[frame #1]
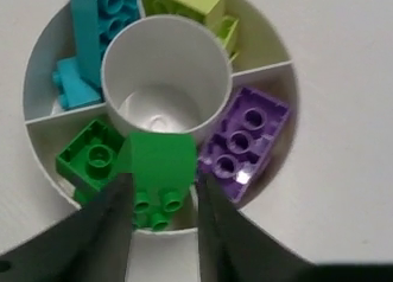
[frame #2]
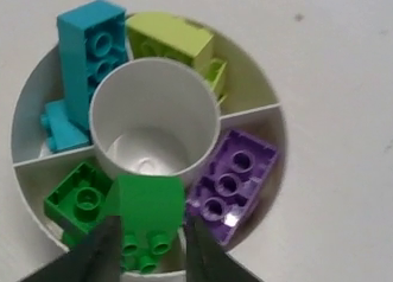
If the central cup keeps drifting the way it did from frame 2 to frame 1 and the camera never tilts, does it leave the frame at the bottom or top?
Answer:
Top
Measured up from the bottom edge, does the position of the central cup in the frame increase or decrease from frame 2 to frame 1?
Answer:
Increase
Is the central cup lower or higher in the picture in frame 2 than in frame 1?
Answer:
Lower
